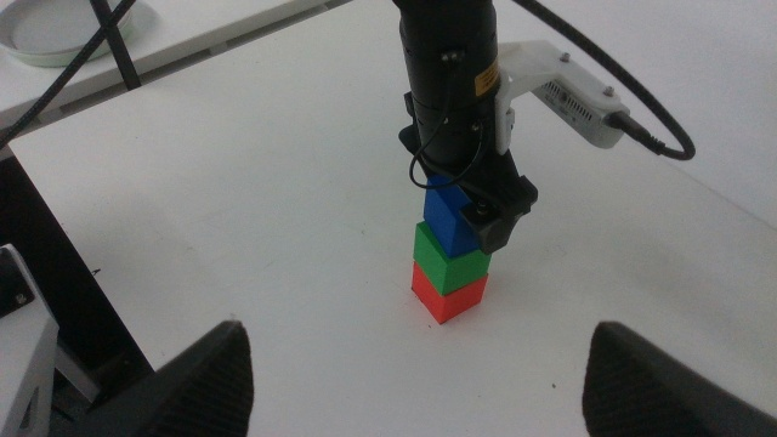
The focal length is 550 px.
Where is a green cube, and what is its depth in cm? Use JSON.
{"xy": [452, 272], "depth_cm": 46.9}
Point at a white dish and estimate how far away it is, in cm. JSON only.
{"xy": [46, 26], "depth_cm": 79.9}
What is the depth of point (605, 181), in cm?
65.7
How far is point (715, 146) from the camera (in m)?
0.614
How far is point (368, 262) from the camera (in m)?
0.571
